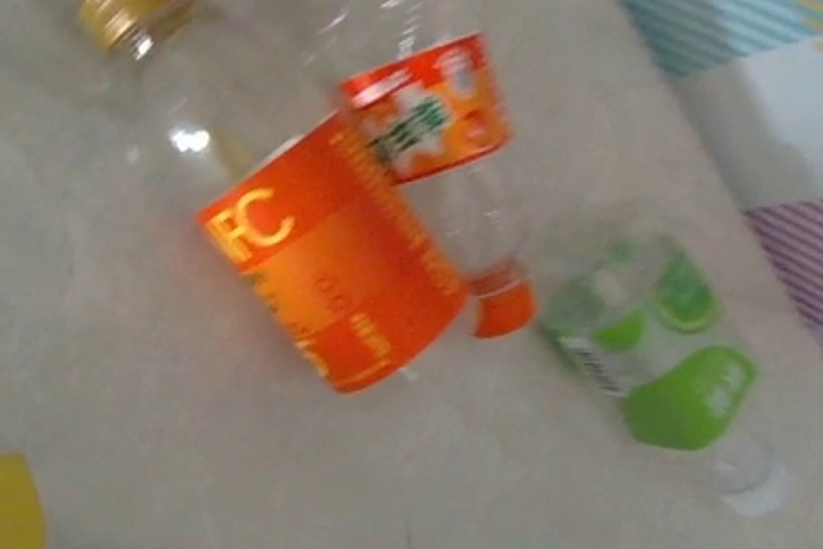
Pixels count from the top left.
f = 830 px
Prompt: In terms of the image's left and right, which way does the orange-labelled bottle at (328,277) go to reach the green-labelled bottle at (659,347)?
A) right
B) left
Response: A

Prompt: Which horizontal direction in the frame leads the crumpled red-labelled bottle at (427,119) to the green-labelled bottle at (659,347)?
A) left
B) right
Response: B

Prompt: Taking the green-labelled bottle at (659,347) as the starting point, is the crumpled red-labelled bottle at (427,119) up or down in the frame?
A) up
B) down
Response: A

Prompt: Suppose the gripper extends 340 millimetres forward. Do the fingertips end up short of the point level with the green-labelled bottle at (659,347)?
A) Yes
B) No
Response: B

